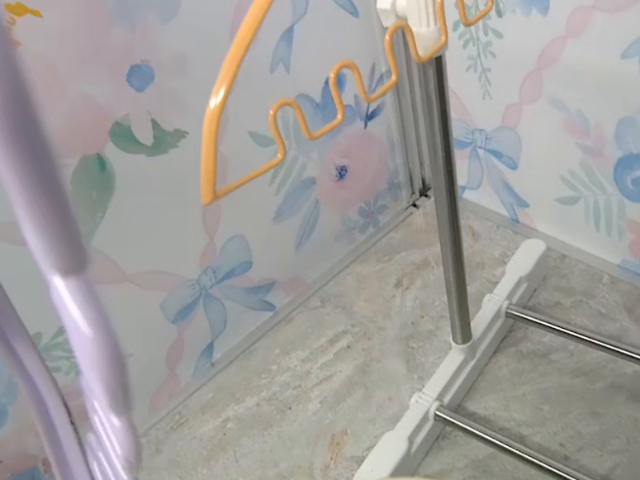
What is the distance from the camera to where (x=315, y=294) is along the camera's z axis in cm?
79.4

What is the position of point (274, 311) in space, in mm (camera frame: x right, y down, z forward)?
(-66, 105, 857)

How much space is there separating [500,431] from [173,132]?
47.6 cm

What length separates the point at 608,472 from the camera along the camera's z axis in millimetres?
500

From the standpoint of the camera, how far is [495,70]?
2.410 feet

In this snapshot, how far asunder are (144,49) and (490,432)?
19.95 inches

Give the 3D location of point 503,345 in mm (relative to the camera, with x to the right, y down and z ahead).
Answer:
(223, 121, 644)

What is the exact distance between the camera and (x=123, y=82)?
60.9cm

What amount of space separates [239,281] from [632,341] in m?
0.519

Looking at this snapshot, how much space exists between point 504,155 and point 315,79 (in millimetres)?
284

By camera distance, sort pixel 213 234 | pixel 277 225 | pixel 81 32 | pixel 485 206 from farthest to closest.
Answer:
pixel 485 206, pixel 277 225, pixel 213 234, pixel 81 32

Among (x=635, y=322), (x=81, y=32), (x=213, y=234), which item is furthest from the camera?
(x=213, y=234)

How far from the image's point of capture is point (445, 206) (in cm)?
48.7

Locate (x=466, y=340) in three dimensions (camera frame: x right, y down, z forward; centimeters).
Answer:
(16.2, 10.4, 58.8)

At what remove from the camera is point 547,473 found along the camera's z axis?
0.505 metres

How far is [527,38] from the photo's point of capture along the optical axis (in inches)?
26.53

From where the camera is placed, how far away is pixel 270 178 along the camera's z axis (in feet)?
2.530

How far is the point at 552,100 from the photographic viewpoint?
2.238 feet

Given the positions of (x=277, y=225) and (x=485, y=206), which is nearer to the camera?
(x=277, y=225)

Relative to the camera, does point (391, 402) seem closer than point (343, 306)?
Yes

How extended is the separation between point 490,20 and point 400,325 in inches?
14.87

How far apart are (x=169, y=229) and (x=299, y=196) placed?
0.641ft
